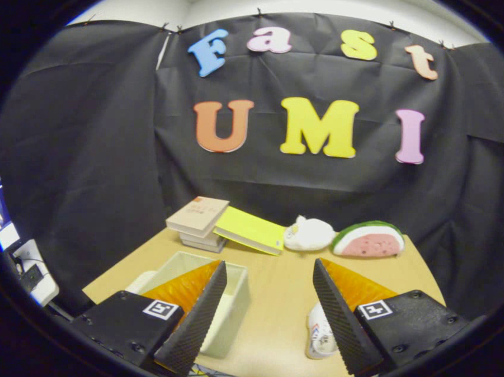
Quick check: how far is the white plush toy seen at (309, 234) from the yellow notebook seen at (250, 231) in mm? 211 millimeters.
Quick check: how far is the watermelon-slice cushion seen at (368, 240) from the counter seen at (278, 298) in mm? 381 millimeters.
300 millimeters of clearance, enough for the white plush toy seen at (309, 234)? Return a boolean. True
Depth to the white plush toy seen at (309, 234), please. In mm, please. 653 millimeters.
